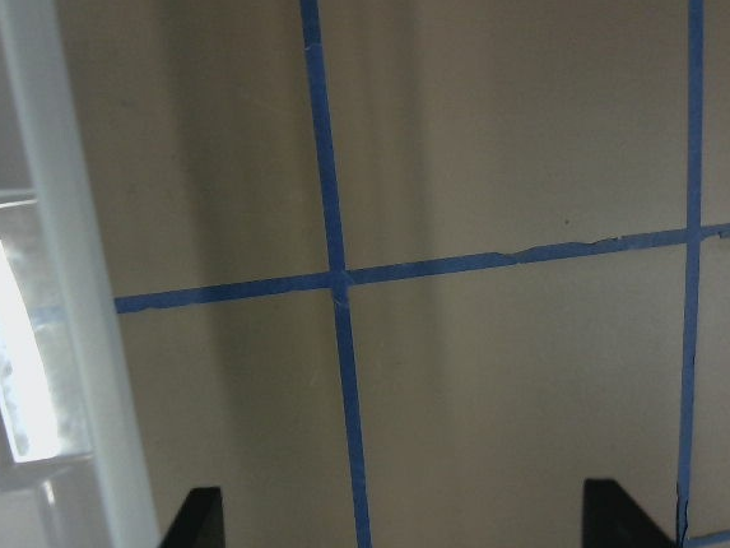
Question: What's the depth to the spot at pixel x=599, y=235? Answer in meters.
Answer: 0.388 m.

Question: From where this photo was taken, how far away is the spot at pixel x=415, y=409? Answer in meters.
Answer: 0.395 m.

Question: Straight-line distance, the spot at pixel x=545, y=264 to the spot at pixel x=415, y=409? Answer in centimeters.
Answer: 12.8 cm.

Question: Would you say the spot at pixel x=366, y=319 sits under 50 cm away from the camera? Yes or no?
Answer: Yes.

